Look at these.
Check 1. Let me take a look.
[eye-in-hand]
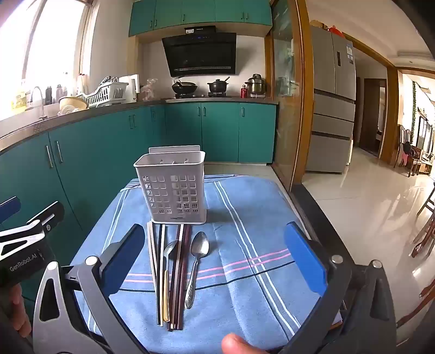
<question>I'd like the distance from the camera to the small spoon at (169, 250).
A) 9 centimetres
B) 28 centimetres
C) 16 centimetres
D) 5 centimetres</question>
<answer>B)</answer>
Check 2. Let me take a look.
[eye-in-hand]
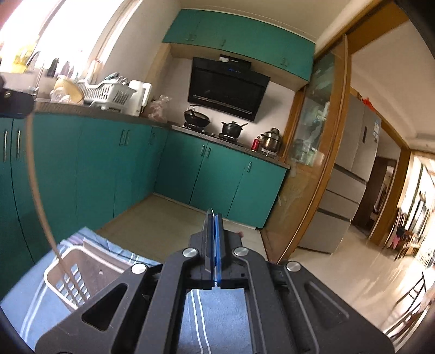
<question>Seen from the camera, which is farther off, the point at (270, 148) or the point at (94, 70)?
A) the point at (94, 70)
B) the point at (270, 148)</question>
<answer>B)</answer>
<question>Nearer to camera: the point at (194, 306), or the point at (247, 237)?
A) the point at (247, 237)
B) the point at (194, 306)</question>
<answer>B)</answer>
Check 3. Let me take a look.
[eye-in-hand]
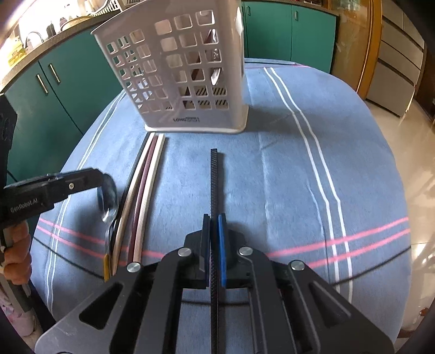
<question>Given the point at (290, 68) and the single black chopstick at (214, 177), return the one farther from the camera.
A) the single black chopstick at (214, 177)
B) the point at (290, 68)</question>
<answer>B)</answer>
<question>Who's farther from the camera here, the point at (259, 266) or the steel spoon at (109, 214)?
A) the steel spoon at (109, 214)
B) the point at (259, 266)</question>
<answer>A)</answer>
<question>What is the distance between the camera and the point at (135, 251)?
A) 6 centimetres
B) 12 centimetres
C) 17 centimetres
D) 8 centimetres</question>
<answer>B)</answer>
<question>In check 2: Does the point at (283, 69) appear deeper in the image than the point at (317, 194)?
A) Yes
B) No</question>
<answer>A)</answer>
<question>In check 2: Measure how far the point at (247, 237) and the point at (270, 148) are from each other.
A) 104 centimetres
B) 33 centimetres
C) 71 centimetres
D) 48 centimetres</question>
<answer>A)</answer>
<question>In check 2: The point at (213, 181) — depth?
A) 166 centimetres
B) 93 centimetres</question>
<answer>A)</answer>
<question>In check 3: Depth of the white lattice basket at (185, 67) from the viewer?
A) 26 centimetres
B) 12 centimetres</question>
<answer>B)</answer>
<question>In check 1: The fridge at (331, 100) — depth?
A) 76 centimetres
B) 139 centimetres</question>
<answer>B)</answer>
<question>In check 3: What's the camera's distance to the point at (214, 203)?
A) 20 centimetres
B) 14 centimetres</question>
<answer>B)</answer>
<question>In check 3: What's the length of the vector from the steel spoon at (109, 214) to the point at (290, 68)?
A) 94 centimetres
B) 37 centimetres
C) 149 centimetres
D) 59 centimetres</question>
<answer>B)</answer>
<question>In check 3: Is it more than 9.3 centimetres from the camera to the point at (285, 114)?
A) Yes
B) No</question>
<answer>A)</answer>
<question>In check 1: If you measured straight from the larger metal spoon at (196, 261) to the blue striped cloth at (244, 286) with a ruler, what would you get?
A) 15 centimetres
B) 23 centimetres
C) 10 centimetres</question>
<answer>C)</answer>
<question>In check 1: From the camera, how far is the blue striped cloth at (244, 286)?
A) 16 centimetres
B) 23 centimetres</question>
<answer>B)</answer>
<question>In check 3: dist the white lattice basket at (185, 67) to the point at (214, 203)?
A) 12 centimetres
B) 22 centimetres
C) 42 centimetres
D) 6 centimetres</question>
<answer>A)</answer>
